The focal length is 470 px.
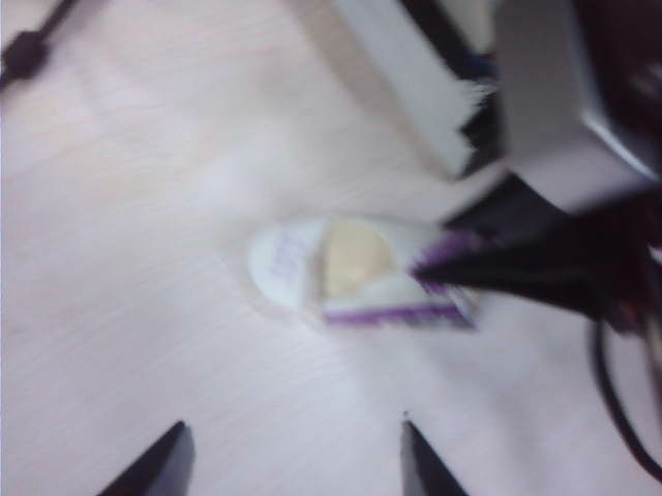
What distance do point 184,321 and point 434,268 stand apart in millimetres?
118

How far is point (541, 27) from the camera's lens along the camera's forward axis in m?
0.107

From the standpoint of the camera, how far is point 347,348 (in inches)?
8.88

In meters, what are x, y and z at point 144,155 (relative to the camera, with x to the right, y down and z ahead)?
(-0.100, -0.048, 0.241)

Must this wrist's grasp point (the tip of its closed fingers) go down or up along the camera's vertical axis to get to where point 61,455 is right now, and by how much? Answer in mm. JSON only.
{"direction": "down", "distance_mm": 48}

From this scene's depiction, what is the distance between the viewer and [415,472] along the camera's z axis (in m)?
0.084

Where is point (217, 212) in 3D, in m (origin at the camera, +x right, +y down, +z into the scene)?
(-0.062, -0.019, 0.237)

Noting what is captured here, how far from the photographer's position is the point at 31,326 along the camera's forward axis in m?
0.210

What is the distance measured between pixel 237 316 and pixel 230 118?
0.108 meters

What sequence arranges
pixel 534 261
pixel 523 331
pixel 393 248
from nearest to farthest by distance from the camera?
pixel 534 261
pixel 393 248
pixel 523 331

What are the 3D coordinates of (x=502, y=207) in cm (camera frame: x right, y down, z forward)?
(6.7, -1.7, 19.4)

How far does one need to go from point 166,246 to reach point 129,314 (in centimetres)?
3.6

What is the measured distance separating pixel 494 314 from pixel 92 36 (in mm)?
262

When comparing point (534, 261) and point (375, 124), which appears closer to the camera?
point (534, 261)

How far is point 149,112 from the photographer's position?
249 millimetres

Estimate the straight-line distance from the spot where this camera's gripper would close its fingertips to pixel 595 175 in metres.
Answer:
0.093

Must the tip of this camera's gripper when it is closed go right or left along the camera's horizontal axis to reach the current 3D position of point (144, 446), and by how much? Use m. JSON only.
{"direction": "left", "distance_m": 0.074}

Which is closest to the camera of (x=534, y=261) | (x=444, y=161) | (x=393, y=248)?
(x=534, y=261)

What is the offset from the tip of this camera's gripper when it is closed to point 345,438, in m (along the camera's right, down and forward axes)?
(0.012, 0.048, 0.119)

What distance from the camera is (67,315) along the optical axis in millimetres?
214

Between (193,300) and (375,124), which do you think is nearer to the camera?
(193,300)

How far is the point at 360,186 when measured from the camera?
0.827 feet

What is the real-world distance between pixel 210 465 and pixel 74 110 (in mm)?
189

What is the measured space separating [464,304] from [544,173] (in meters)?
0.104

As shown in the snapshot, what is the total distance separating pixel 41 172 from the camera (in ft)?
0.761

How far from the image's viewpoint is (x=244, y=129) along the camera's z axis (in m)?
0.253

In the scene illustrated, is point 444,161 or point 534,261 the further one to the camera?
point 444,161
